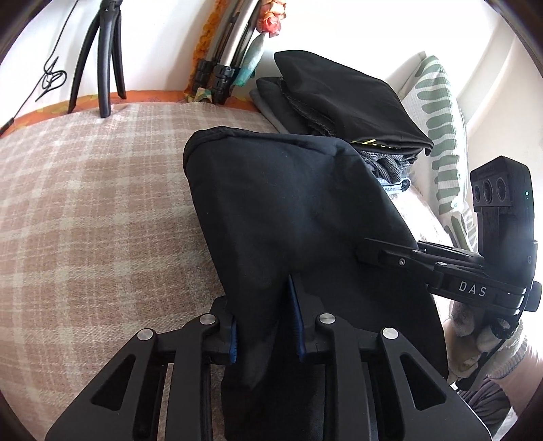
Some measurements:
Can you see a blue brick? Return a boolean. False
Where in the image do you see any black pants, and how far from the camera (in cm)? 288,210, 13 cm
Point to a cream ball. Not visible.
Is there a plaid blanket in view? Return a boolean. True
